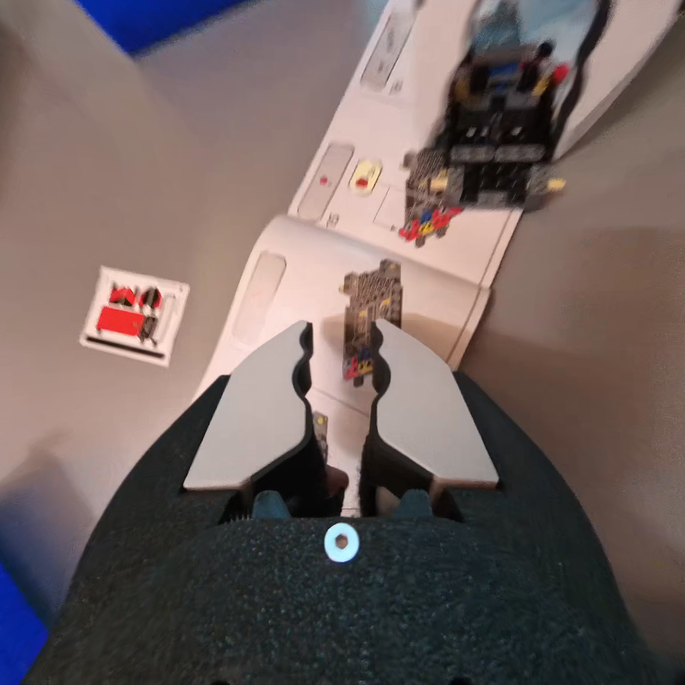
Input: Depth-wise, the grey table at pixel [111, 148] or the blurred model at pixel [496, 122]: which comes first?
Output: the blurred model
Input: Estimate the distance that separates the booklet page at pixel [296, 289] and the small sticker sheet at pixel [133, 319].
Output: 0.114 metres
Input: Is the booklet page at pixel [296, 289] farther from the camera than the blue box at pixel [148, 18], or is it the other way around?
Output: the blue box
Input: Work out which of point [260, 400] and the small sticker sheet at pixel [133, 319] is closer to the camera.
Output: point [260, 400]
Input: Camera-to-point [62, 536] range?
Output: 0.174 metres
